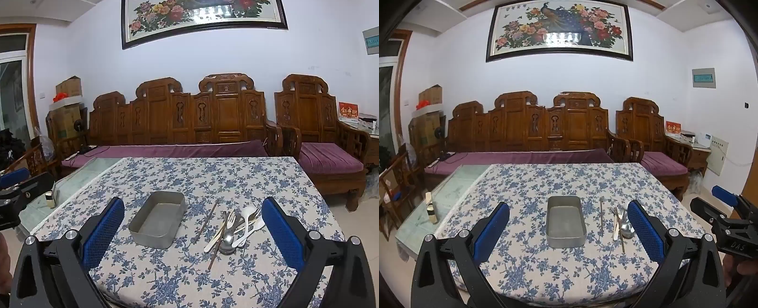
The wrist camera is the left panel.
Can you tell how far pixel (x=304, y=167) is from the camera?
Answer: Approximately 0.895 m.
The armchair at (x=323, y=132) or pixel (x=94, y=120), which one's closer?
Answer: The armchair at (x=323, y=132).
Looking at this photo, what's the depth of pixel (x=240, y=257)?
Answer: 0.350 m, roughly.
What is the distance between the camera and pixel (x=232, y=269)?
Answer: The depth is 0.321 m.
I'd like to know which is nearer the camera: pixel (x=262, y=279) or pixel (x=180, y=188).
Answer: Pixel (x=262, y=279), I think.
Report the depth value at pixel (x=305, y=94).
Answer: Roughly 1.261 m.
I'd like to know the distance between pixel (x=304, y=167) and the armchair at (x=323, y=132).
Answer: I'd say 0.717 m.
